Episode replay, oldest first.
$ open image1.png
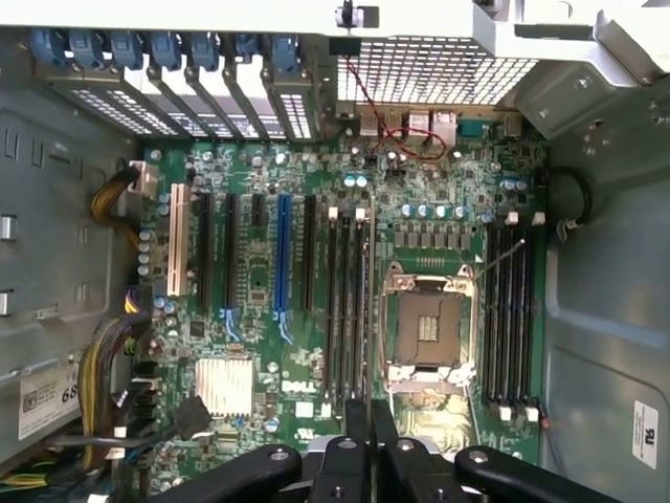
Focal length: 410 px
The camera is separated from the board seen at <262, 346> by 33 cm.
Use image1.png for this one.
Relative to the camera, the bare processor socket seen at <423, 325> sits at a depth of 33 cm.
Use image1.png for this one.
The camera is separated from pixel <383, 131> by 32 cm.
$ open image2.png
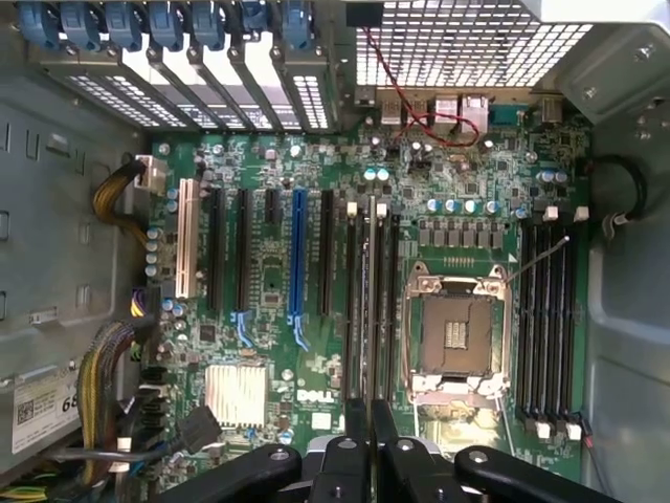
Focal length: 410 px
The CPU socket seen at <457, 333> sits 30 cm from the camera.
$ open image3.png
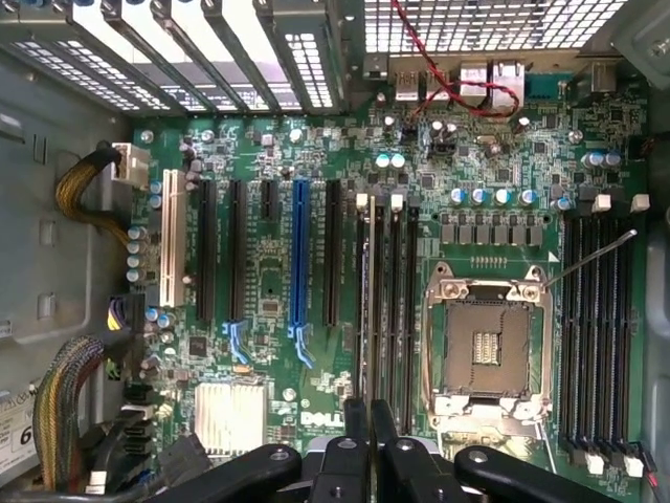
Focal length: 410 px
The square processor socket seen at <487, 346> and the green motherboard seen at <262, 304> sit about 14 cm from each other.
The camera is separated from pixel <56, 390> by 19 cm.
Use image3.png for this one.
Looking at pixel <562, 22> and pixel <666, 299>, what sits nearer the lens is pixel <562, 22>.
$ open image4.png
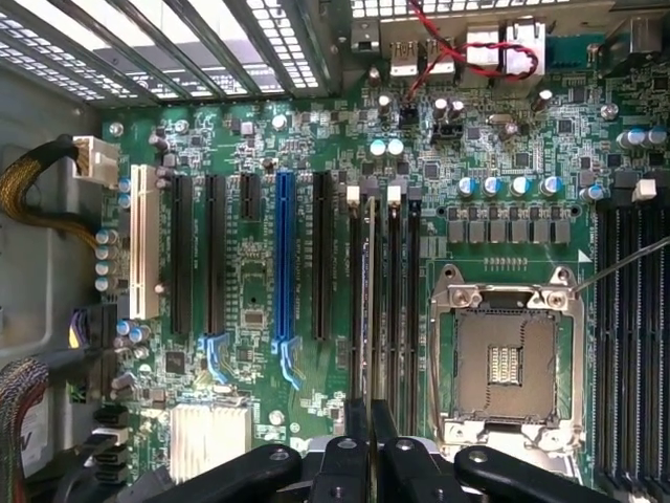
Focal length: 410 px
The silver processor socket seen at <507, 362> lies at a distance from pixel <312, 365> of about 10 cm.
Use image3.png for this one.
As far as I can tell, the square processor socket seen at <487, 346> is 25 cm from the camera.
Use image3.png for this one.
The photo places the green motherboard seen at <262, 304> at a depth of 27 cm.
